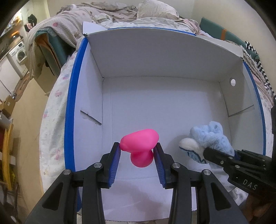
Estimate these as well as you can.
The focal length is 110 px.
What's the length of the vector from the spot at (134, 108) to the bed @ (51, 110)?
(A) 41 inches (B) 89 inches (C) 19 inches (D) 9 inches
D
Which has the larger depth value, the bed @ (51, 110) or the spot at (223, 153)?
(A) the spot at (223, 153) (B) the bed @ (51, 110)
B
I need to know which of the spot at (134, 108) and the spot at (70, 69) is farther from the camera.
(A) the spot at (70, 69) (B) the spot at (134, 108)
A
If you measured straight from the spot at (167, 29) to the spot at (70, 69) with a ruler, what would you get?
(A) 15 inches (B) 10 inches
A
